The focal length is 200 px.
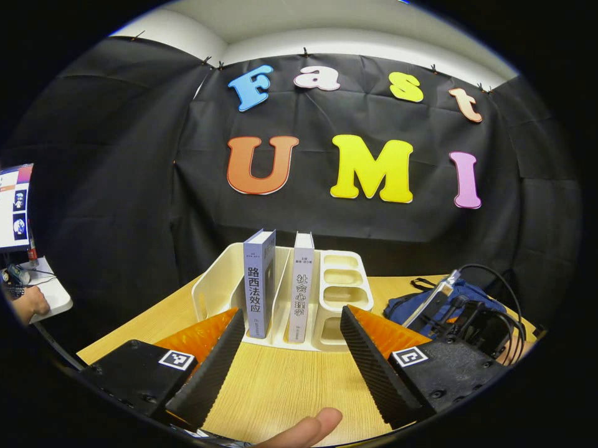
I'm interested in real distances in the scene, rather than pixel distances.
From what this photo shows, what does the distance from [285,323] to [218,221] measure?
553 millimetres

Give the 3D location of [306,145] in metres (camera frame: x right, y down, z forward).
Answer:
(0.033, -0.371, 0.775)

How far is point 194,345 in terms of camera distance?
0.078m

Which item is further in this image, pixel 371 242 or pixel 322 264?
pixel 371 242

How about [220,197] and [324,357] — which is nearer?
[324,357]

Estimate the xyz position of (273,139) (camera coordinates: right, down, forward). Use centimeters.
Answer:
(-10.8, -40.8, 77.5)

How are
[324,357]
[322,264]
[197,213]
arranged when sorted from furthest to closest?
[197,213], [322,264], [324,357]

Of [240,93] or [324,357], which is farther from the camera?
[240,93]

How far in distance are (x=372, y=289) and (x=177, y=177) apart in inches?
39.00

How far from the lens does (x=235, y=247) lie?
0.529m

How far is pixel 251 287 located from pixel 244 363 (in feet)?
0.600

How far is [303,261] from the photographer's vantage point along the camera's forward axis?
32.4 centimetres

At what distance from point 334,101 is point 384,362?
98.5 centimetres

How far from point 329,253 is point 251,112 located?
2.569ft

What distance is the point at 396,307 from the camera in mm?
453

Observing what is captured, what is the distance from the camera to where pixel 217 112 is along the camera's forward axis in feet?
2.546

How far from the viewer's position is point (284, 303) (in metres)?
0.529

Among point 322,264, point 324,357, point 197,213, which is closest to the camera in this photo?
point 324,357

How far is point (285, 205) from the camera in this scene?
0.786m

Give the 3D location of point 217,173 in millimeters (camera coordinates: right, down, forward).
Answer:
(-349, -247, 785)

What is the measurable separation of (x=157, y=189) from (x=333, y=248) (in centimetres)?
82.1

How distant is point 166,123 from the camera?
672mm

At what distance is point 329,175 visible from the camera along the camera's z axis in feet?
2.550
